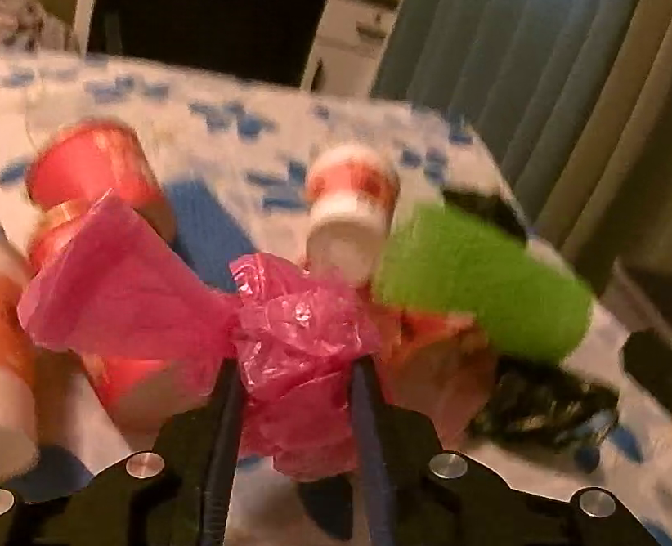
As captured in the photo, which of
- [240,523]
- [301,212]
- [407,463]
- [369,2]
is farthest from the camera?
[369,2]

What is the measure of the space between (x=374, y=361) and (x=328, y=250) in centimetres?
20.3

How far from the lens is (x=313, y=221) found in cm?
32.0

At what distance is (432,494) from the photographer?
2.91 inches

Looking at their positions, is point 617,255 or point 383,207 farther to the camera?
point 617,255

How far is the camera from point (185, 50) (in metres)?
1.491

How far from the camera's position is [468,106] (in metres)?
0.962

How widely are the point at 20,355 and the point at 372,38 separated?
1453mm

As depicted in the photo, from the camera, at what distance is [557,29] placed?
0.702 m

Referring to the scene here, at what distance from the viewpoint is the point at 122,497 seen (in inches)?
2.67

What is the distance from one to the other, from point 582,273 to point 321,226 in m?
0.493

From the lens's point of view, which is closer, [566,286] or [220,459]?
[220,459]

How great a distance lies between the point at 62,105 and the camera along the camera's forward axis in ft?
1.410

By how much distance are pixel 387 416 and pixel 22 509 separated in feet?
0.227

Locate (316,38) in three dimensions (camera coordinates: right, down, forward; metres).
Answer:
(-0.049, -0.696, 1.366)

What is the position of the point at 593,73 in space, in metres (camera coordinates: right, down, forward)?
(0.387, -0.286, 0.624)

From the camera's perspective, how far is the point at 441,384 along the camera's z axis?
0.228 meters

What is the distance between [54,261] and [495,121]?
0.893 metres

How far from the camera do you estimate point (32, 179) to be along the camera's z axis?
0.262 meters

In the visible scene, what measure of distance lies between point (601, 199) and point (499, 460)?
1.579 feet

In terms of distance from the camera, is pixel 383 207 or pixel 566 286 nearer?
pixel 566 286

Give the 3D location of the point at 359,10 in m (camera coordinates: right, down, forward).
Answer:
(0.080, -0.775, 1.332)

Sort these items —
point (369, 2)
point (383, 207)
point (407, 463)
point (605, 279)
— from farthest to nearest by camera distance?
1. point (369, 2)
2. point (605, 279)
3. point (383, 207)
4. point (407, 463)
